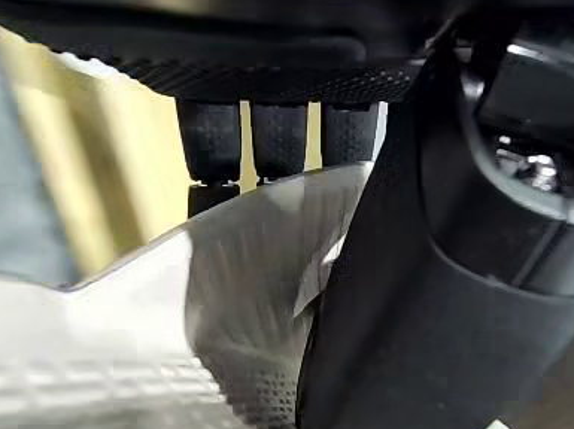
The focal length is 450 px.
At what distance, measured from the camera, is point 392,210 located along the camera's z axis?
0.060 m

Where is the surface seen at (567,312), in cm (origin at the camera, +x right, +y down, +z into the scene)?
(3.5, 1.2, 5.5)

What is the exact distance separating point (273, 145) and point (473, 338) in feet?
0.288

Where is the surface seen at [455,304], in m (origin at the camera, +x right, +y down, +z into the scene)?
(0.021, 0.011, 0.056)

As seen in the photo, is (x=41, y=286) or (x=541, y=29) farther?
(x=41, y=286)

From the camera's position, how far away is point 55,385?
0.072 metres

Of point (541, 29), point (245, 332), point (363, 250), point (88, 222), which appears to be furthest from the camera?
point (88, 222)

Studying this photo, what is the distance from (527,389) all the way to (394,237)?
3.1cm

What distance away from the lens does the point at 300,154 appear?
14.5cm

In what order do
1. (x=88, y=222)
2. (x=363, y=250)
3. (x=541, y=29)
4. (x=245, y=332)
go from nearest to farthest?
(x=541, y=29) → (x=363, y=250) → (x=245, y=332) → (x=88, y=222)

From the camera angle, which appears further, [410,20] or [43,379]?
[43,379]

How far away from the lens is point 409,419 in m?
0.075

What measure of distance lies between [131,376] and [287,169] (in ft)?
0.245

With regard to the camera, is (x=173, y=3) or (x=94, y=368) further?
(x=94, y=368)

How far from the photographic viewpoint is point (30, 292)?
7.8 cm

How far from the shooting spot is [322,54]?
0.056m

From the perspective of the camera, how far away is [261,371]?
4.13 inches

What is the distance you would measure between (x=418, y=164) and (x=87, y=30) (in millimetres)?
45

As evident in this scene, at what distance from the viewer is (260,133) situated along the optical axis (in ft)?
0.430

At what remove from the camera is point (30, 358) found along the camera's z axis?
0.072m

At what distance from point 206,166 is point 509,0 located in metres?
0.103

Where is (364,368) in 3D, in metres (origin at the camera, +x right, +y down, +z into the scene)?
(0.012, 0.023, 0.069)
